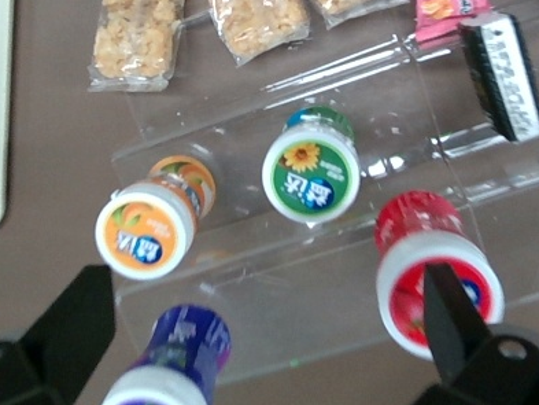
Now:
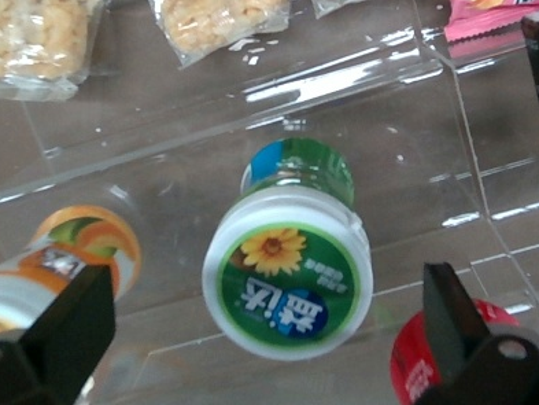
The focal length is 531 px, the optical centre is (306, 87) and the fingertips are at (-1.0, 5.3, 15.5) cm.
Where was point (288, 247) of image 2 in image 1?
[310, 154]
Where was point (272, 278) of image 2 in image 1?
[301, 172]
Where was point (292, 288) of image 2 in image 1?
[313, 179]
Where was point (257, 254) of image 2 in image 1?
[292, 159]
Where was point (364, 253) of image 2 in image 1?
[353, 157]
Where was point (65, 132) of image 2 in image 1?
[155, 116]
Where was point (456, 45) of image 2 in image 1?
[423, 44]
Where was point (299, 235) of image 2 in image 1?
[316, 147]
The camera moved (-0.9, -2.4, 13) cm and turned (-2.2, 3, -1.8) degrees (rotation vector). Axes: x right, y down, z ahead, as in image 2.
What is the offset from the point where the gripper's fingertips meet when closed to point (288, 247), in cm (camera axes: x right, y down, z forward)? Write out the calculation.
In image 1: (310, 154)
Lens distortion: small
With the camera's turn undone = (310, 154) rotated by (2.2, -3, 1.8) degrees = (280, 133)
Parallax in y = 133 - 247 = -114 px
Pixels from centre = 133 - 87 = 46 px
Depth = (focal length * move down - pixels from centre * move ahead) / parallax = (531 * (-2.4) - 46 * 13) / (-114) = (-1274.4 - 598) / (-114) = -1872.4 / (-114) = 16.4 cm
Right of the camera = (x - centre x) * depth / focal length = (288 - 306) * 16.4 / 531 = -0.6 cm
Down from the camera = (y - centre y) * depth / focal length = (247 - 87) * 16.4 / 531 = 4.9 cm
Offset = (right, down, depth) - fingertips = (-0.6, 4.9, 16.4) - (-1.0, 5.3, 15.5) = (0.4, -0.4, 0.9) cm
Is that point where the fingertips would close? maybe
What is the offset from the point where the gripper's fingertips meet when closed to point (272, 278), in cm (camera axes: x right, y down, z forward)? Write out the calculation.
In image 1: (301, 172)
Lens distortion: small
With the camera's turn undone = (301, 172) rotated by (2.2, -3, 1.8) degrees = (271, 151)
Parallax in y = 151 - 278 = -127 px
Pixels from centre = 151 - 87 = 64 px
Depth = (focal length * move down - pixels from centre * move ahead) / parallax = (531 * (-2.4) - 64 * 13) / (-127) = (-1274.4 - 832) / (-127) = -2106.4 / (-127) = 16.6 cm
Right of the camera = (x - centre x) * depth / focal length = (272 - 306) * 16.6 / 531 = -1.1 cm
Down from the camera = (y - centre y) * depth / focal length = (278 - 87) * 16.6 / 531 = 6.0 cm
Offset = (right, down, depth) - fingertips = (-1.1, 6.0, 16.6) - (-1.0, 5.3, 15.5) = (-0.1, 0.7, 1.1) cm
Is that point where the fingertips would close? maybe
